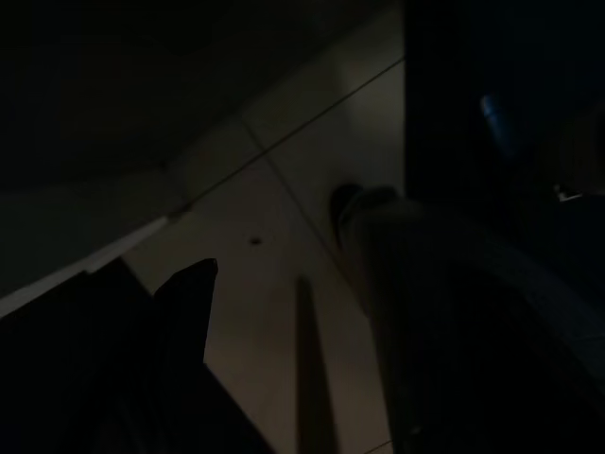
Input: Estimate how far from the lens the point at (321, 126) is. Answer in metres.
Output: 0.588 metres
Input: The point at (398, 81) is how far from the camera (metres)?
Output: 0.561 metres
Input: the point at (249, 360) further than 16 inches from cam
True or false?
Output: true
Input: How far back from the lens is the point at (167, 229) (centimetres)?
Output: 64.8 centimetres
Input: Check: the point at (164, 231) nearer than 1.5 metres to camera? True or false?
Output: true
